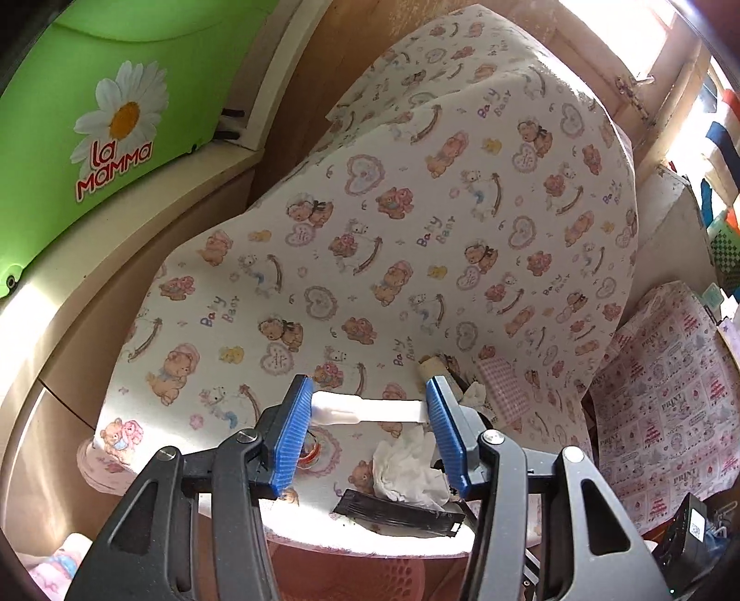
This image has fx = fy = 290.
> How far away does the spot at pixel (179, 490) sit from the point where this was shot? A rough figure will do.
Its depth is about 51 mm.
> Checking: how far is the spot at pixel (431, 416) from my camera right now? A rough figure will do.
Around 106 mm.
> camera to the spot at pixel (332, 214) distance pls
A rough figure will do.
That's 221 mm.
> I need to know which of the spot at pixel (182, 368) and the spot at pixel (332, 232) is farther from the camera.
The more distant is the spot at pixel (332, 232).
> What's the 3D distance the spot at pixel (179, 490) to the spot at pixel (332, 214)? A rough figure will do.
It's about 212 mm.
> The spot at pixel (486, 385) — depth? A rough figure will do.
Approximately 260 mm.
